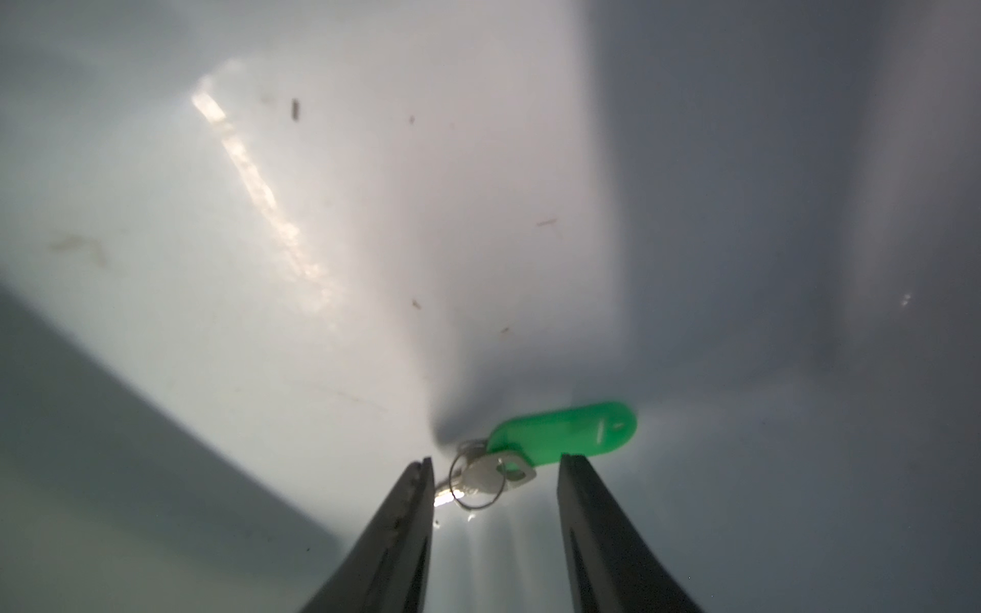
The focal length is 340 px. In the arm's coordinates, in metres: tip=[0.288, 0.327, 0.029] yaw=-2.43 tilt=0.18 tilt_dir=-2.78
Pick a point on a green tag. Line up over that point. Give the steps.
Green tag: pixel (563, 432)
Spot straight below the gripper: (496, 452)
Offset right in the picture ≈ 0.022 m
Offset up in the picture ≈ 0.005 m
Picture right, in the arm's axes = (cos(yaw), sin(yaw)) = (cos(-2.43), sin(-2.43)) = (-0.757, -0.653)
Picture up, in the arm's axes = (-sin(yaw), cos(yaw)) = (0.653, -0.757)
Move = offset right · picture right + offset up · picture up = 0.022 · (-0.757, -0.653) + 0.005 · (0.653, -0.757) = (-0.013, -0.018) m
Goal = tip + move = (0.288, 0.327) + (-0.013, -0.018) = (0.275, 0.309) m
Length of the move = √((-0.013)² + (-0.018)²) = 0.022 m
Lined up before the move (within 0.02 m)? 0.022 ≥ 0.02, so no
